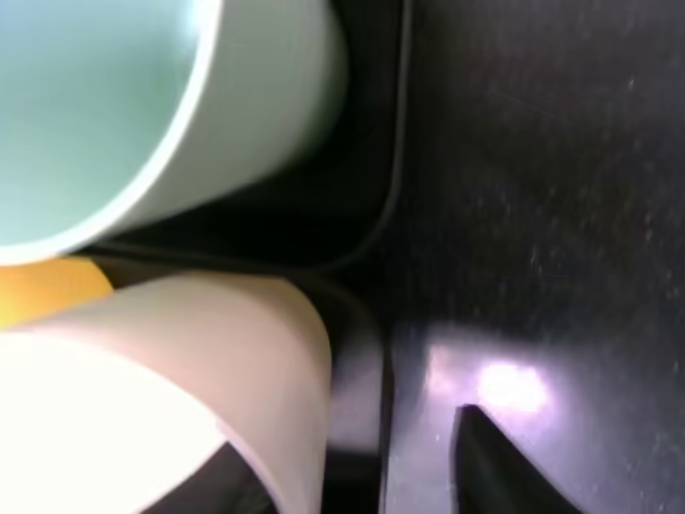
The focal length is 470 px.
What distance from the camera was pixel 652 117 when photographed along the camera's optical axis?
0.376 ft

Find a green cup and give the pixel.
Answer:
[89,116]

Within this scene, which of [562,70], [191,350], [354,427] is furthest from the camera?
[354,427]

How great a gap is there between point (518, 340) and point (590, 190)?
4.7 centimetres

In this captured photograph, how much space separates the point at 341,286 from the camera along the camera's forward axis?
0.14 m

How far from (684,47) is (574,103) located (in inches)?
1.10

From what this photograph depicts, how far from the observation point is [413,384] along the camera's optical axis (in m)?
0.14

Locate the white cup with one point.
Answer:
(133, 414)

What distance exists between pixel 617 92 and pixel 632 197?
2.8 cm

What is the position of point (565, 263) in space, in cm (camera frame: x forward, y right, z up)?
(12.7, 6.3, -0.2)

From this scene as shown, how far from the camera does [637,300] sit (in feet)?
0.41

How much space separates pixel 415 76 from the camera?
0.417 feet

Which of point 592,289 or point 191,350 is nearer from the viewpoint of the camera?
point 191,350

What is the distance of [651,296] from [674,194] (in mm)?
28

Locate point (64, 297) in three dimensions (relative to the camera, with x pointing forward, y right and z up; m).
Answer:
(0.148, -0.084, -0.012)

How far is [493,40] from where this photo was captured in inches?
4.76

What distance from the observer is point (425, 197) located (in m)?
0.13

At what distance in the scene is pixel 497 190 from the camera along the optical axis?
0.13 meters
